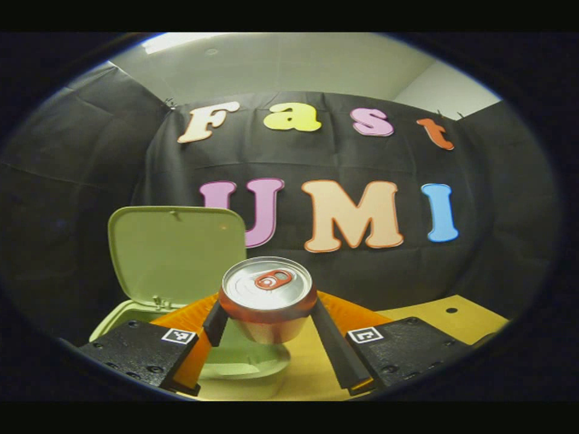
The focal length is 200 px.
Along the viewing direction, how far away is the spot at <180, 168> in metres? Digits only. -> 0.682
Need depth of the spot at <278, 135> from the camera. Measure in metres. Digits only. -> 0.693
how far apart the spot at <253, 202> and the spot at <111, 238>
Measure in metres. Digits only. -> 0.492
Could you work out the distance between the spot at <215, 243> and the spot at <180, 168> in metres? Digits only. -> 0.628
How far does the spot at <253, 202> lie from the point of view of this shot in metres? Digits only. -> 0.638
